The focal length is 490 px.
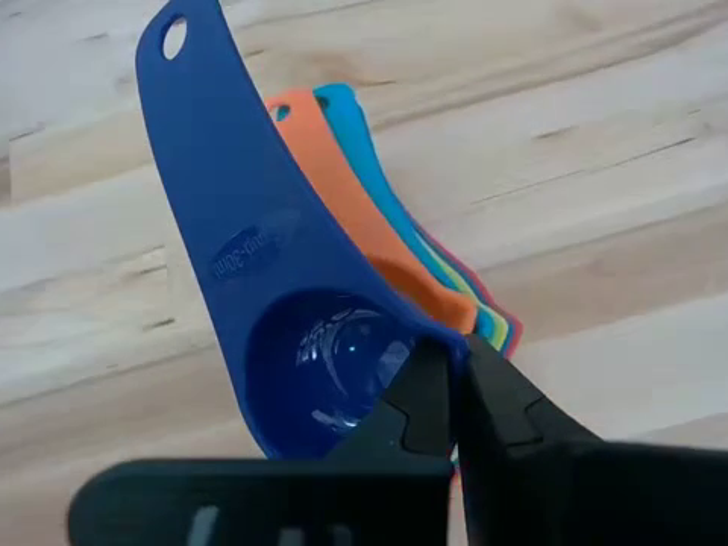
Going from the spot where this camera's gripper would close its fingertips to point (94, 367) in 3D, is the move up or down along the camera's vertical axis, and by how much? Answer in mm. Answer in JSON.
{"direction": "down", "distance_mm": 24}

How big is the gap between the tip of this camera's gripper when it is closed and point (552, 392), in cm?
10.6

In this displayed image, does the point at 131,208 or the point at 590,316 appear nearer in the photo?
the point at 590,316

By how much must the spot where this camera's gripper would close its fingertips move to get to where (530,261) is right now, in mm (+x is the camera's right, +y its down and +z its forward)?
(53, -24, 98)

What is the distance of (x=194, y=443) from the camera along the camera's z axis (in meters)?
0.217

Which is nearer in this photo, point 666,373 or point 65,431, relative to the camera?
point 666,373

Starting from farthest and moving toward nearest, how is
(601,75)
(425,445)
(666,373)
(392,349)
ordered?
(601,75)
(666,373)
(392,349)
(425,445)

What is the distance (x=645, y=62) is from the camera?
0.216 m

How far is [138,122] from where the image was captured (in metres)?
0.262

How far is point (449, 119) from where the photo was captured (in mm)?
228

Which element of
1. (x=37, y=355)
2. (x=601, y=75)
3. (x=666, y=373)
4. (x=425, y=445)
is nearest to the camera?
(x=425, y=445)

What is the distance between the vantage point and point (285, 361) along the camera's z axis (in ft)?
0.421

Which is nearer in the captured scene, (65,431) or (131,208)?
(65,431)

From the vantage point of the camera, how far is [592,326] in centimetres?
19.5

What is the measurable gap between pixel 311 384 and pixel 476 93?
0.540 feet

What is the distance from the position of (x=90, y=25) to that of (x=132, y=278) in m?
0.152

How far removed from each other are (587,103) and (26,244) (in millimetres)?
279

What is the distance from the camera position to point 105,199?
255 millimetres

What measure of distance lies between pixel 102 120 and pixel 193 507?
0.279 meters

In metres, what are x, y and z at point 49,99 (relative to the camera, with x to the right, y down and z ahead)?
(-0.169, -0.094, 0.277)

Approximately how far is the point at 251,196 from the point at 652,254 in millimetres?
163

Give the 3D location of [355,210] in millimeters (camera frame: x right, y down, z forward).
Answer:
(-2, -19, 153)

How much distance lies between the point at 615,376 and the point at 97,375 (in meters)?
0.225

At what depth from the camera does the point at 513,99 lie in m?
0.224

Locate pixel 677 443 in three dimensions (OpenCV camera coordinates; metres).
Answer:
(0.122, 0.066, 0.184)

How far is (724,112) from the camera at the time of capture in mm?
204

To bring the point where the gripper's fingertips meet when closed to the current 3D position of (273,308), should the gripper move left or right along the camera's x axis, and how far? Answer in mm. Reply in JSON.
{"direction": "left", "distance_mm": 39}
